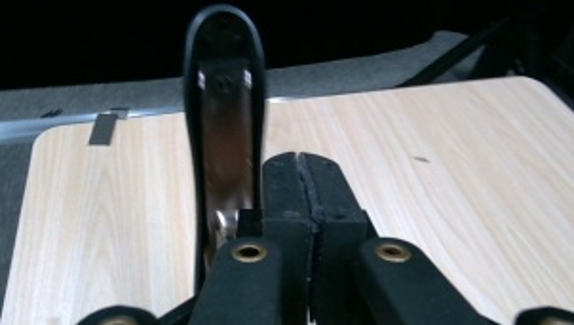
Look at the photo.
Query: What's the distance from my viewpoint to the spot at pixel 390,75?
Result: 142.8 cm
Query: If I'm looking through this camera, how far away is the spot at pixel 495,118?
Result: 47.5 cm
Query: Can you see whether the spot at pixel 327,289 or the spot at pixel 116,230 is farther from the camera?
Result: the spot at pixel 116,230
